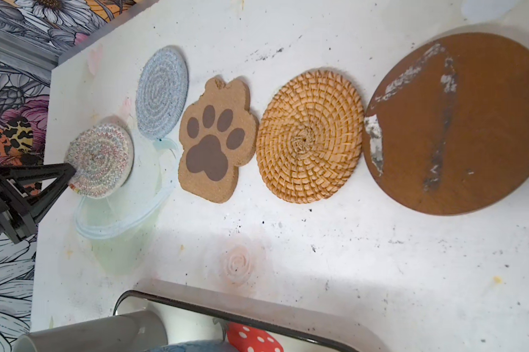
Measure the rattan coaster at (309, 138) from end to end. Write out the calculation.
Physical size ≈ 10.7 cm
Endpoints: (304, 203), (314, 71)
Size in pixels = √((314 − 304)² + (203 − 71)²) = 132 px
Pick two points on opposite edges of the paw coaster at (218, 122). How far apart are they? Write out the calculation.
Physical size ≈ 11.9 cm
Endpoints: (209, 200), (224, 82)
Size in pixels = √((224 − 209)² + (200 − 82)²) = 119 px
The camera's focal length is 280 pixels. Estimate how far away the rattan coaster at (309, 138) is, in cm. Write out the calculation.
Depth = focal length × physical size ÷ size in pixels = 280 × 10.7 ÷ 132 = 22.7 cm
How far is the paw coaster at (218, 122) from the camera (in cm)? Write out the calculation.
Depth = focal length × physical size ÷ size in pixels = 280 × 11.9 ÷ 119 = 28.0 cm
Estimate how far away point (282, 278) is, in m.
0.254
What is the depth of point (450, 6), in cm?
19.7
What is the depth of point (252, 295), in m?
0.271
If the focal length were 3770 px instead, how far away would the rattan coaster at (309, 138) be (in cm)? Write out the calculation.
Depth = focal length × physical size ÷ size in pixels = 3770 × 10.7 ÷ 132 = 305.6 cm
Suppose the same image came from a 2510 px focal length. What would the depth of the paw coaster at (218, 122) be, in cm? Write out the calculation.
Depth = focal length × physical size ÷ size in pixels = 2510 × 11.9 ÷ 119 = 251.0 cm
